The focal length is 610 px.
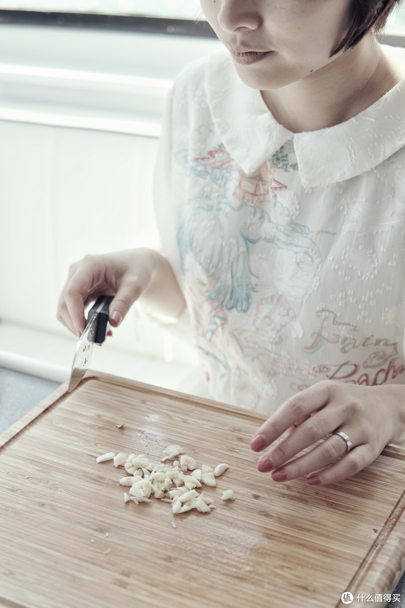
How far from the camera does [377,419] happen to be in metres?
0.74

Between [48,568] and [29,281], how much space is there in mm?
1247

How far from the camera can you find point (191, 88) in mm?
1095

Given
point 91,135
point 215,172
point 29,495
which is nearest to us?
point 29,495

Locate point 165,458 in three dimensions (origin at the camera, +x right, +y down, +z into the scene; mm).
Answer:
(-45, 189, 744)

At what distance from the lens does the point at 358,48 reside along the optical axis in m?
0.85

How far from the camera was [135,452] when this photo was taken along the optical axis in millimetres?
757

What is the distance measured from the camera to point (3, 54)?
1814 millimetres

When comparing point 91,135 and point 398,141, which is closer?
point 398,141

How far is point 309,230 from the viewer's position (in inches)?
36.6

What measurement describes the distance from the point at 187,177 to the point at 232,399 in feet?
1.36

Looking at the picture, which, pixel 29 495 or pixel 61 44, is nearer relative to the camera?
pixel 29 495

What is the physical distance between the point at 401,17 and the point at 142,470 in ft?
3.64

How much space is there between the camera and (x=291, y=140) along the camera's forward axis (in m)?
0.95

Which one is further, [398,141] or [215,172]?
[215,172]

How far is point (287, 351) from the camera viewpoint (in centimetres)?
99

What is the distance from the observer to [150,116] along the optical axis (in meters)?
1.54

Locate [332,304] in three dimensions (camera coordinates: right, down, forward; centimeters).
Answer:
(20, 0, 92)

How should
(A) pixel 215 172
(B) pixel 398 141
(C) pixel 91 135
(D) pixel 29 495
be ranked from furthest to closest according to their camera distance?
(C) pixel 91 135 → (A) pixel 215 172 → (B) pixel 398 141 → (D) pixel 29 495

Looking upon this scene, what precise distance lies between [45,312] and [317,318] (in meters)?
1.02

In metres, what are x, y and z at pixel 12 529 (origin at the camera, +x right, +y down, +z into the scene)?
(-0.20, 0.24, 0.64)

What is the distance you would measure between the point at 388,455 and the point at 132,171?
1.00m

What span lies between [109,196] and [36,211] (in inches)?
10.0
